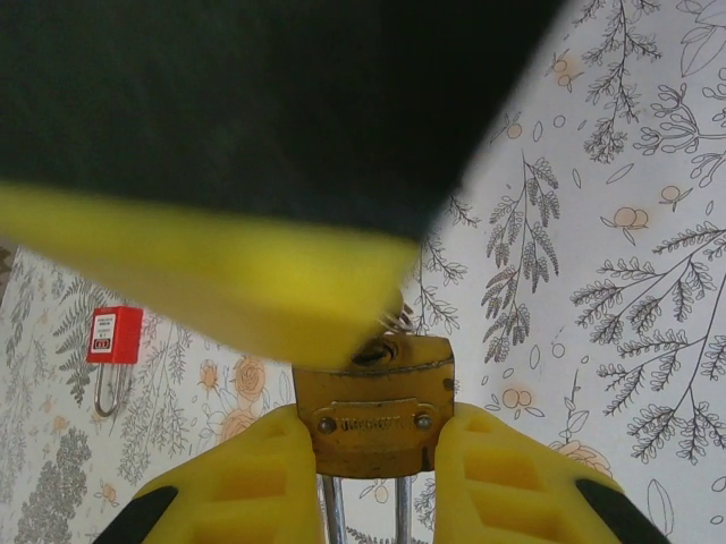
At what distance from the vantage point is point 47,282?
0.452 meters

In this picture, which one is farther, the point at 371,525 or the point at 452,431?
the point at 371,525

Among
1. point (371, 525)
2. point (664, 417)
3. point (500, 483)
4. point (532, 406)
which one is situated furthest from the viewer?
point (371, 525)

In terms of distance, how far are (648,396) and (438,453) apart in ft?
0.521

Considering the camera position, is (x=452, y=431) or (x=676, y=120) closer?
(x=452, y=431)

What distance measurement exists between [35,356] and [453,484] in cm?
50.8

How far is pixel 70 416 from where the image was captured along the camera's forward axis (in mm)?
387

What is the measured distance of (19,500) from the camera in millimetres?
399

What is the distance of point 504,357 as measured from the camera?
0.219m

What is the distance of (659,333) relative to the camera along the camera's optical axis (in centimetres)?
18.9

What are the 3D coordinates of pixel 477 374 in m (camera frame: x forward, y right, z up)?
(0.223, 0.056, -0.052)

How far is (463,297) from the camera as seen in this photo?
23.5 centimetres

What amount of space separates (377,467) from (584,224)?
0.177m

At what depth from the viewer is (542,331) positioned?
0.212 m

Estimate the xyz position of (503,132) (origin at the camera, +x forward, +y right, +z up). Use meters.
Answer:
(0.242, 0.075, 0.077)

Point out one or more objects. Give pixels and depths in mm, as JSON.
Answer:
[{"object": "brass padlock", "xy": [380, 399], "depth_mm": 78}, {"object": "red padlock", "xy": [114, 338], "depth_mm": 345}]

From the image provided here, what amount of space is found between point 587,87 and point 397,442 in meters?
0.219

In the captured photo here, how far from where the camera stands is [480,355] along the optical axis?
22.5 cm
